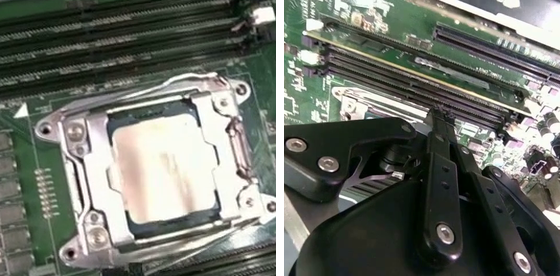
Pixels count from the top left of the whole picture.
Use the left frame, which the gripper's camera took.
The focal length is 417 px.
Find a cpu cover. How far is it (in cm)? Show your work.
Location: (88, 173)
Endpoints: (137, 92), (177, 254)
Size in pixels = sqrt((177 - 137)**2 + (254 - 92)**2) = 167 px
Real size ~ 7.4 cm
Distance = focal length * real size / size in pixels = 417 * 7.4 / 167 = 18.5 cm
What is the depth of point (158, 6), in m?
0.20
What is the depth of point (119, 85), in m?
0.19
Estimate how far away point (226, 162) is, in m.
0.19
